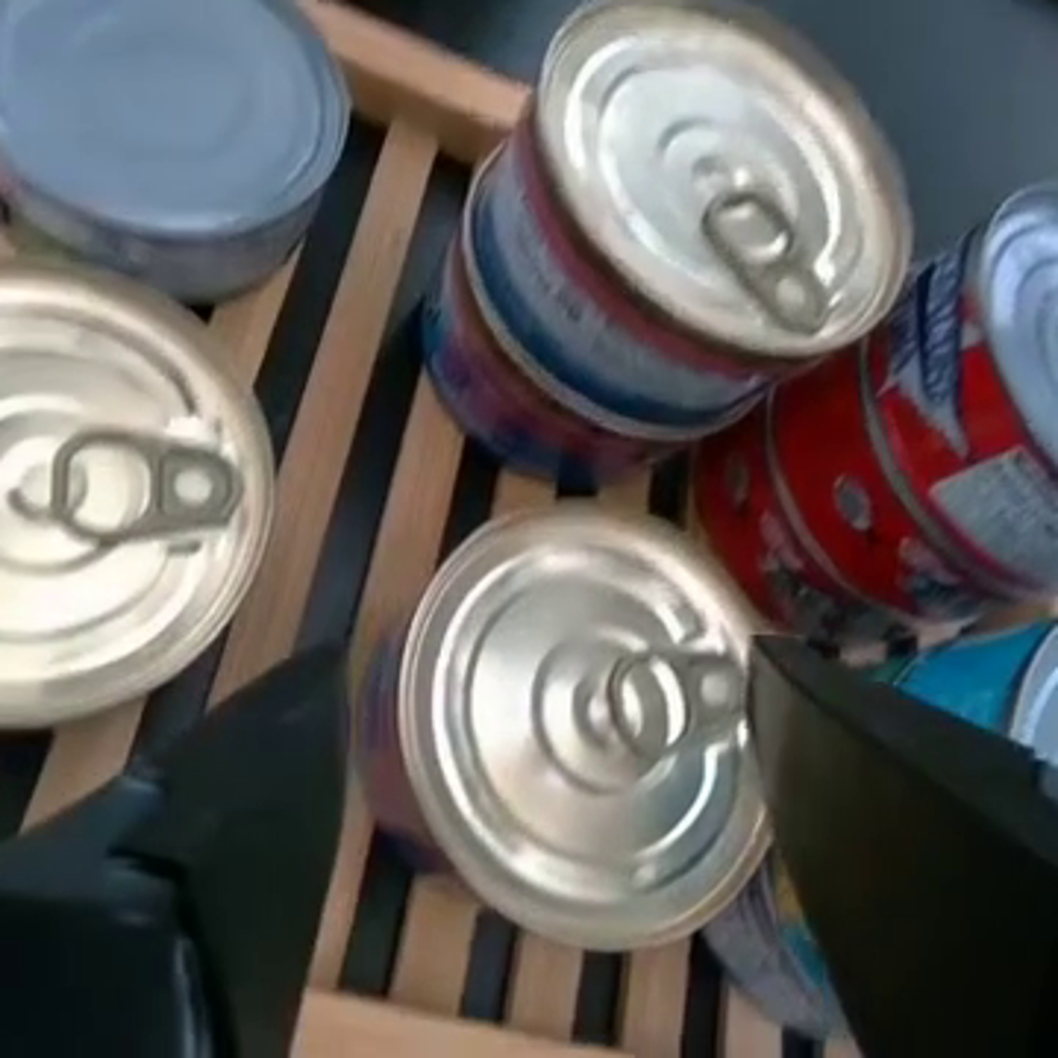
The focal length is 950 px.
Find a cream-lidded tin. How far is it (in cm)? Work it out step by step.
Position in the image: (580, 721)
Edge pixels: (562, 506), (562, 938)
Span in the image = 938 − 506 = 432 px
Real span ≈ 8.8 cm
Depth = focal length × real span ÷ span in the image = 950 × 8.8 ÷ 432 = 19.4 cm
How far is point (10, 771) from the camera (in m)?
0.190
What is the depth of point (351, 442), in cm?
23.8
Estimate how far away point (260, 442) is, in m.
0.193
